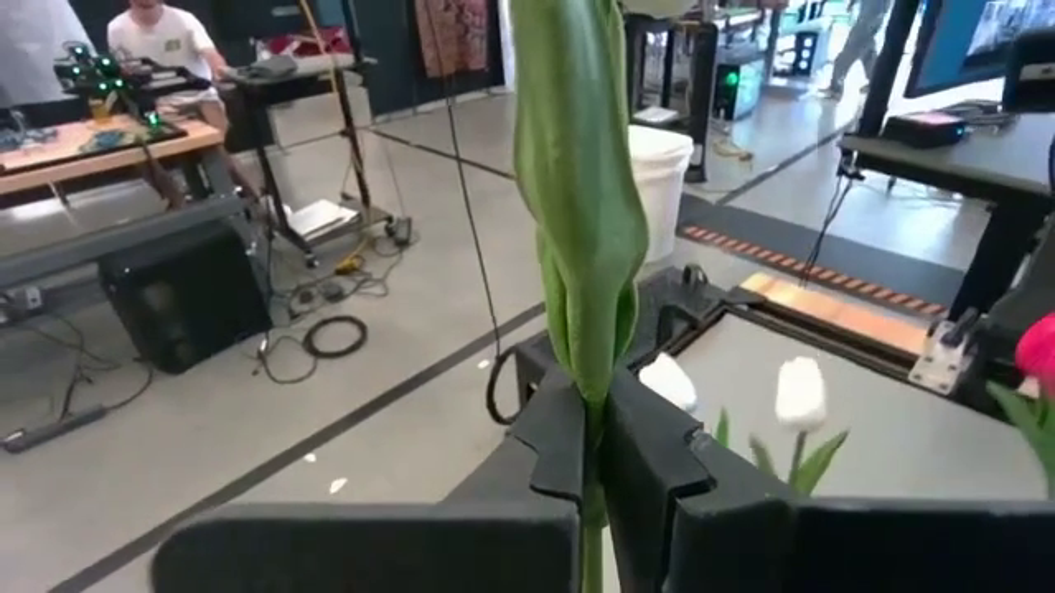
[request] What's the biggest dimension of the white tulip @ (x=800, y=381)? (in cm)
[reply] roughly 4.6 centimeters
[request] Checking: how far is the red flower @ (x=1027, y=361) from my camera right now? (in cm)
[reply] roughly 37.7 centimeters
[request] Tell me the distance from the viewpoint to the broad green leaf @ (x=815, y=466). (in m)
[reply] roughly 0.334 meters
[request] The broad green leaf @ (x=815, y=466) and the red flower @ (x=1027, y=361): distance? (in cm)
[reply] roughly 19.1 centimeters
